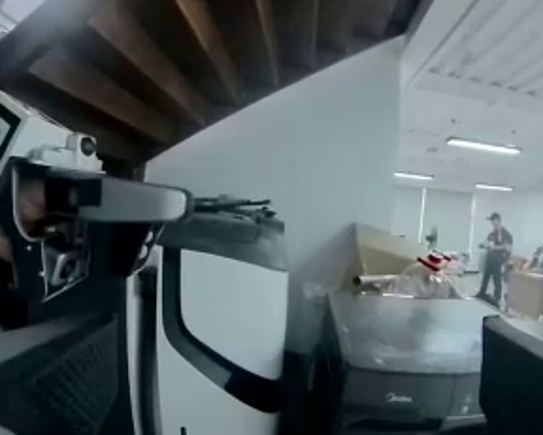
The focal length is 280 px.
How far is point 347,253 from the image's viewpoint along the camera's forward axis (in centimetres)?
191.5

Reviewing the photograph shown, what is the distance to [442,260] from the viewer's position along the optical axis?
1.183m

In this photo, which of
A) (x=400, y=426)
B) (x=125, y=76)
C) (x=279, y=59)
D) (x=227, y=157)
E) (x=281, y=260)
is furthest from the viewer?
(x=227, y=157)

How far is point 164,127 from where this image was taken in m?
1.762

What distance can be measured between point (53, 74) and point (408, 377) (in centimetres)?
141.2

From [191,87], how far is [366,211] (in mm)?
1382

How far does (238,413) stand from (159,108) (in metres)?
1.549

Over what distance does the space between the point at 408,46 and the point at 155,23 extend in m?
1.678

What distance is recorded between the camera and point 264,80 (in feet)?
5.530

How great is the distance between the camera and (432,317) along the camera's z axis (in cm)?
75.8

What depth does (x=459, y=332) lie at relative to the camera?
2.082ft

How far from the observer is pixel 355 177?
73.45 inches

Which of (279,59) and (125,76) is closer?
(125,76)

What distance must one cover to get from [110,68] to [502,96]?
11.220 ft

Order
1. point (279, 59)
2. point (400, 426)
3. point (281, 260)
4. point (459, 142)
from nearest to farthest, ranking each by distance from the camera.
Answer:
1. point (400, 426)
2. point (281, 260)
3. point (279, 59)
4. point (459, 142)

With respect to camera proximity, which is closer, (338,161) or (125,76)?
(125,76)

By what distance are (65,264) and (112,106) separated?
1.323 meters

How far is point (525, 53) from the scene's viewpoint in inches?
62.47

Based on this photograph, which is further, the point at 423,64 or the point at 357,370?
the point at 423,64

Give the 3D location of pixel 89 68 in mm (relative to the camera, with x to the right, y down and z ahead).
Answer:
(-792, -603, 1008)

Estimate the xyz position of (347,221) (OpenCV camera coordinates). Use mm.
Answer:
(518, 33, 1898)

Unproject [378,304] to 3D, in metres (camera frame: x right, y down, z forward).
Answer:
(0.334, 0.284, 0.865)

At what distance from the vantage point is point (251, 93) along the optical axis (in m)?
1.814
